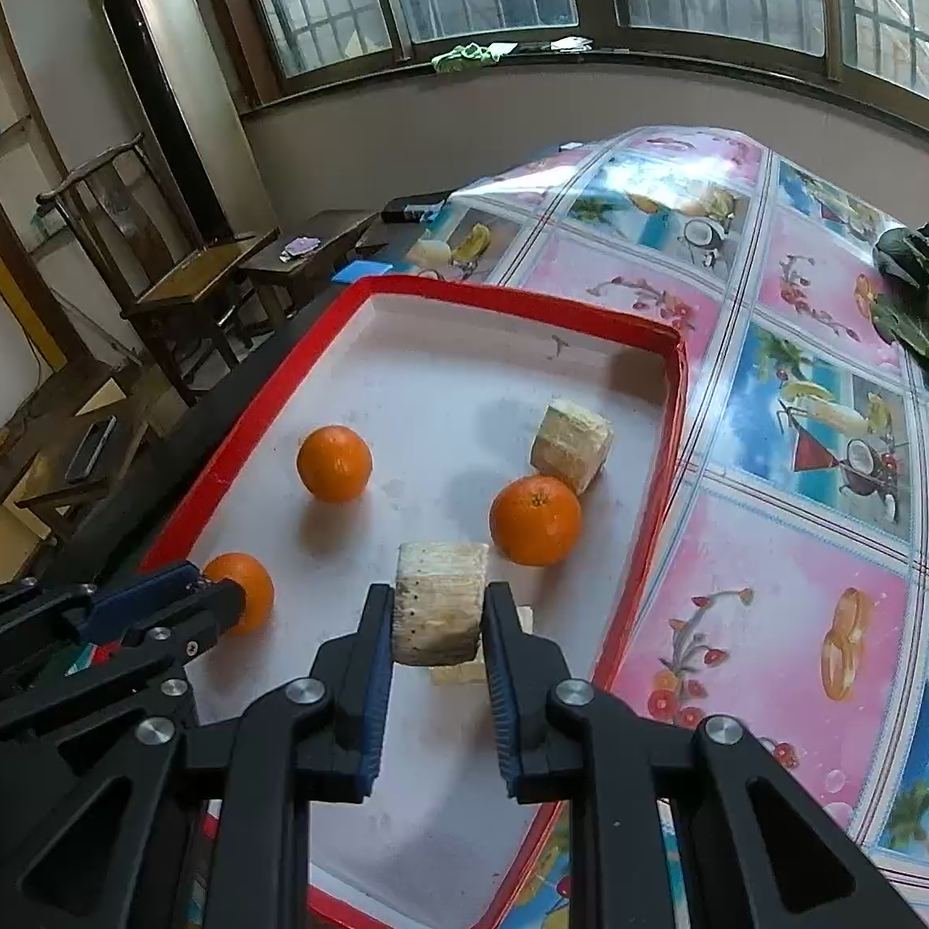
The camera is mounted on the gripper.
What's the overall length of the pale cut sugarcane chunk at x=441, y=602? approx. 3 cm
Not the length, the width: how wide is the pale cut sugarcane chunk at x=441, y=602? approx. 2 cm
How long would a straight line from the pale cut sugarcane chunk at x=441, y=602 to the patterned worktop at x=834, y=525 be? approx. 19 cm
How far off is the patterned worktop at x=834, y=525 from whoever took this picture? approx. 17 cm
